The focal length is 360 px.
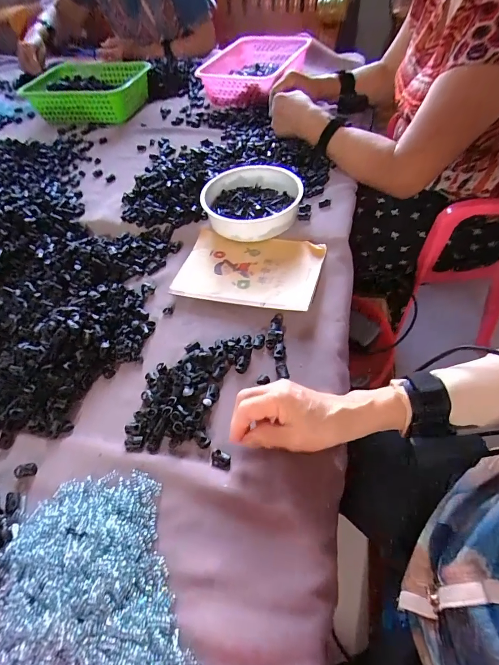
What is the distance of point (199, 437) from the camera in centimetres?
39.2

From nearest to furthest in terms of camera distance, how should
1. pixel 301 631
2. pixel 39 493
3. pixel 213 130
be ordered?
pixel 301 631
pixel 39 493
pixel 213 130

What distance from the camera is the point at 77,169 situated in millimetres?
766

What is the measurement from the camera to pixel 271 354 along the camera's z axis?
0.45 metres

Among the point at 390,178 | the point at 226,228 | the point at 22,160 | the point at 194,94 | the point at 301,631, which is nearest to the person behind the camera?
the point at 301,631

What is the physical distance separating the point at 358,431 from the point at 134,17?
1.43 metres

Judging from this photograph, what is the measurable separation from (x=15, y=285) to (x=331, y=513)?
0.53m

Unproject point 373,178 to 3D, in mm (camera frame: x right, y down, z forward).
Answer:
(229, -286, 660)

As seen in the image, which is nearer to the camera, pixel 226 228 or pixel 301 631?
pixel 301 631

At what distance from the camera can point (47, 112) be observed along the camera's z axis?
89.6 centimetres

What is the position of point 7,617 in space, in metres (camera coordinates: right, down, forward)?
(-0.198, 0.234, 0.291)

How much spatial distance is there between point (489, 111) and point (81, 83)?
3.099 feet

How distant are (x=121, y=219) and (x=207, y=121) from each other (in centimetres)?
39.5

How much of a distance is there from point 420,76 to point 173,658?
0.89m

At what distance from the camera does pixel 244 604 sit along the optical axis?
300 mm

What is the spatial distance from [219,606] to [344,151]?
70.9cm

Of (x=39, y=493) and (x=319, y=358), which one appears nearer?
(x=39, y=493)

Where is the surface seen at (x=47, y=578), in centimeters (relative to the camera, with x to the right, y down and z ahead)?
(-17.4, 21.1, 30.6)

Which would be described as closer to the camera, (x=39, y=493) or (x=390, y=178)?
(x=39, y=493)

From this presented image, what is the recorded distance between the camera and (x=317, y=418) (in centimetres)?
32.9

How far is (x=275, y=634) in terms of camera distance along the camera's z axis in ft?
0.94

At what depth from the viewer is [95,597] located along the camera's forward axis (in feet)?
0.97

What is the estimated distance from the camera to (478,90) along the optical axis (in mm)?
521
